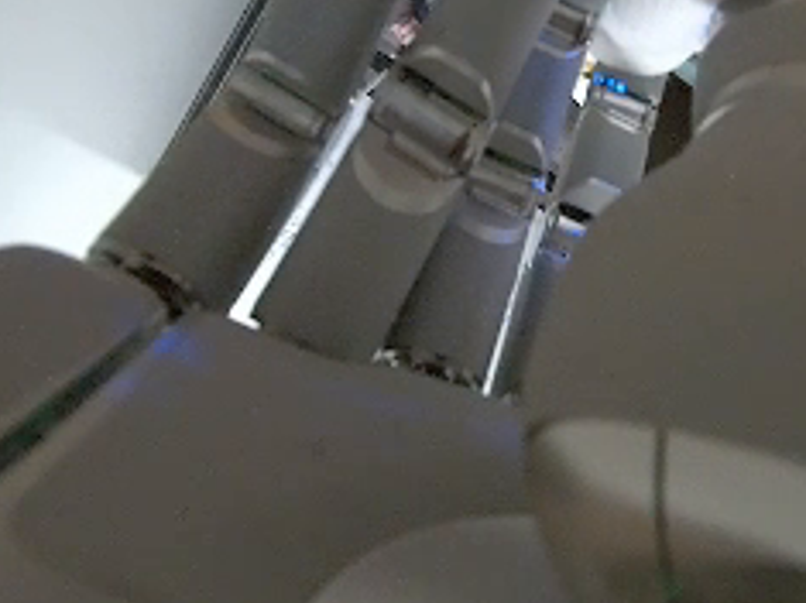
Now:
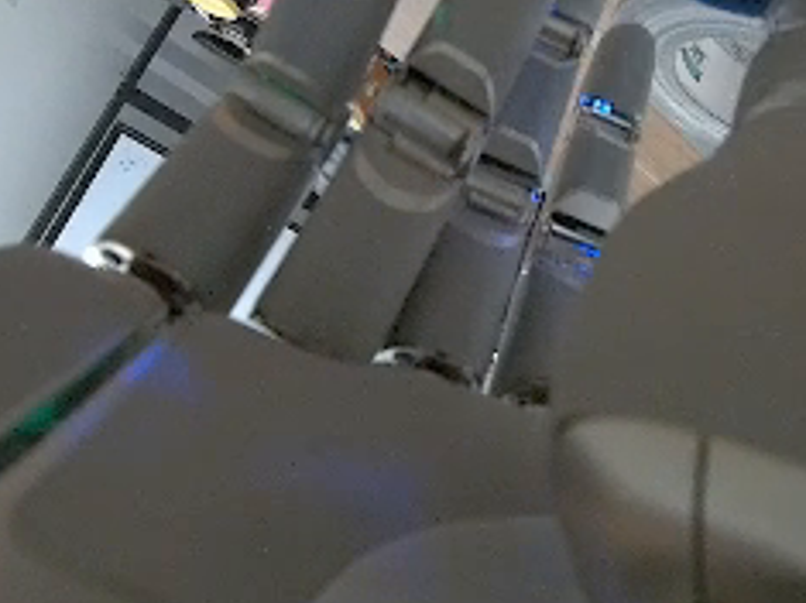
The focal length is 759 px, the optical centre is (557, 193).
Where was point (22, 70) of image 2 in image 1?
out of view
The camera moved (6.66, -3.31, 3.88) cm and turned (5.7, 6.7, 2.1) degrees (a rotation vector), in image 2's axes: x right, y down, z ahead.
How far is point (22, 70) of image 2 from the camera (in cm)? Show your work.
In image 1: out of view, so can't triangulate
Estimated depth: about 190.5 cm
